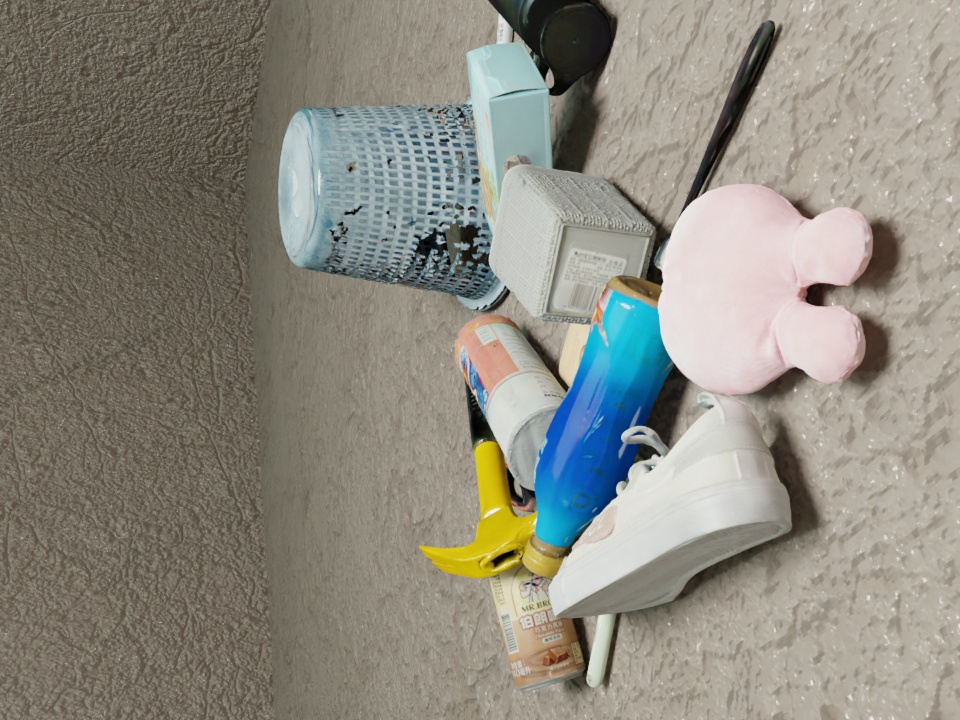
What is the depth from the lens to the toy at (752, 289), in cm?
50.6
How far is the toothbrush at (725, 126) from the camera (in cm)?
58.5
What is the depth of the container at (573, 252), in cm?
66.9
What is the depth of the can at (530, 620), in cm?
74.9
